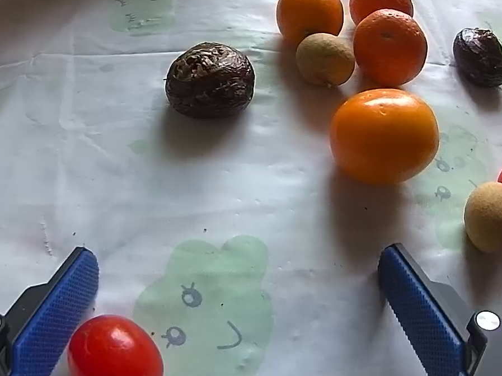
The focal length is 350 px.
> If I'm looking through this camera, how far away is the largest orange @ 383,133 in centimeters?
That's 11.1 cm.
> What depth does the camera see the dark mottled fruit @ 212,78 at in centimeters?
13.8 cm.
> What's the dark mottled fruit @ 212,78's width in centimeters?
3.8 cm or so.
